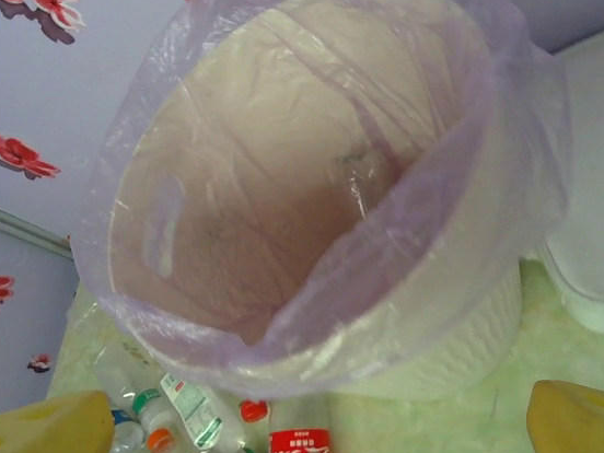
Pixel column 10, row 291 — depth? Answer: 80.1 centimetres
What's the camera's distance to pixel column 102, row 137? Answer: 60.8 centimetres
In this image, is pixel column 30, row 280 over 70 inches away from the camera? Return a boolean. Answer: False
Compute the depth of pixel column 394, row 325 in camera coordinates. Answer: 16.6 centimetres
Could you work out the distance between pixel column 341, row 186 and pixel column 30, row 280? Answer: 72.3 centimetres
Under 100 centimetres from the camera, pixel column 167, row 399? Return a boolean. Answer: True
